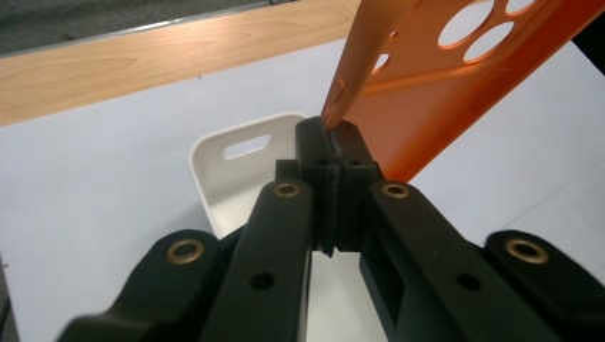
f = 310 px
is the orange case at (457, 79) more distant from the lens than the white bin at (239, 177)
No

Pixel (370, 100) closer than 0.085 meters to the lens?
No

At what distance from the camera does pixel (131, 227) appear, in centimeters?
26.4 centimeters

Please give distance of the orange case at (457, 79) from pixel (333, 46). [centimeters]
29.0 centimeters

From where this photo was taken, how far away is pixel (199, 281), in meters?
0.057 meters

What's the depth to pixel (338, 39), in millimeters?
433 millimeters

